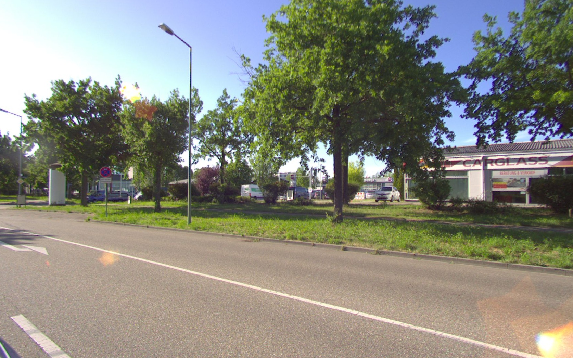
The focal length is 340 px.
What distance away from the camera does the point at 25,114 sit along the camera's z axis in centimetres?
2671

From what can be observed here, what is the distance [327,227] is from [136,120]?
43.9 feet

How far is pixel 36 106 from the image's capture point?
81.8ft

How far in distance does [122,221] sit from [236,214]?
644 cm

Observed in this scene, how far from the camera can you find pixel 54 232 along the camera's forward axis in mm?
13602

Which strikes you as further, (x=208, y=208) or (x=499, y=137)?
(x=208, y=208)

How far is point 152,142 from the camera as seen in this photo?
1965 centimetres

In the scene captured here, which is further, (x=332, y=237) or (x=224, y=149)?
(x=224, y=149)

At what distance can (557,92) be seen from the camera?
48.2 feet

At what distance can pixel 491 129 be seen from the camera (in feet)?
60.2

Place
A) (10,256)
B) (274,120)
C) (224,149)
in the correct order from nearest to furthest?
(10,256), (274,120), (224,149)

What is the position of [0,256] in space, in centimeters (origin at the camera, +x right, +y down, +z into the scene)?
(-697, 185, 807)

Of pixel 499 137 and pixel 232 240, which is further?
pixel 499 137

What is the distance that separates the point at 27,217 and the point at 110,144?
333 inches

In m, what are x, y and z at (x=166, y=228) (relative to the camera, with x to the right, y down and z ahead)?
(-5.52, 2.19, 15.45)

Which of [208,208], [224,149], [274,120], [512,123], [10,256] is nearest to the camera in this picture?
[10,256]

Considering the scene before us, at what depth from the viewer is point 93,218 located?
19419 mm

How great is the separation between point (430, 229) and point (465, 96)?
4.58 m

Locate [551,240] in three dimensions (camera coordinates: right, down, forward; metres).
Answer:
(6.88, 1.56, 9.13)

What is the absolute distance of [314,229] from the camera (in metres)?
12.2

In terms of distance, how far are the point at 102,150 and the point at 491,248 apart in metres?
28.8

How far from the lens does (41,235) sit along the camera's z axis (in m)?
12.5

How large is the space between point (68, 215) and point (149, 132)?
11.7 meters
